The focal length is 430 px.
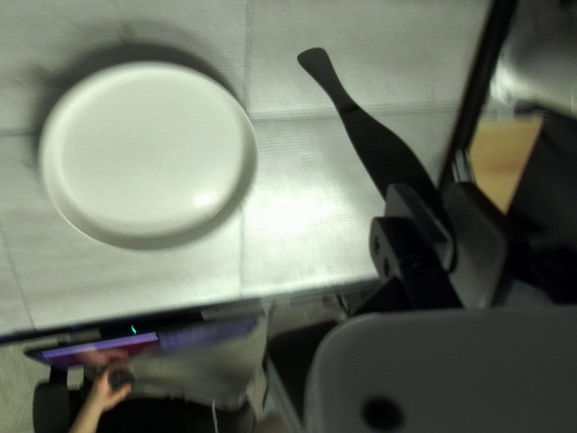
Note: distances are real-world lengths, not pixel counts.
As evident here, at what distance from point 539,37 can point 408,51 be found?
174 mm

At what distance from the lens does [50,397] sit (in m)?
0.992

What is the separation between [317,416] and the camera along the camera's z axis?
0.072 meters

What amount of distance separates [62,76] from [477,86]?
52.2 cm

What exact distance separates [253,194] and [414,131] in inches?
9.61

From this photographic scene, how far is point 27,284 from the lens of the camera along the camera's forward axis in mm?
559

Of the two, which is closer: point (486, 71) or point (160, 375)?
point (486, 71)

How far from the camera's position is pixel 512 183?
751 mm

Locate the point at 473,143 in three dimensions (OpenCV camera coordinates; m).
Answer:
(0.275, -0.109, 0.670)

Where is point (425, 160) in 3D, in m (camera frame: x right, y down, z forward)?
(0.203, -0.083, 0.660)

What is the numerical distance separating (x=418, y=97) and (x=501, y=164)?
219 millimetres

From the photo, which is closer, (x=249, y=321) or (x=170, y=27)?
(x=170, y=27)

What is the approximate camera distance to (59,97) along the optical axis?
1.480 feet

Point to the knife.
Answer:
(384, 152)

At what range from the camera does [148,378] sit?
3.491 feet

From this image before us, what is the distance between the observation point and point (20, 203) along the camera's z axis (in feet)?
1.634

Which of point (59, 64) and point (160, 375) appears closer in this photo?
point (59, 64)

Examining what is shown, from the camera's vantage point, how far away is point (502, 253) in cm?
12.6
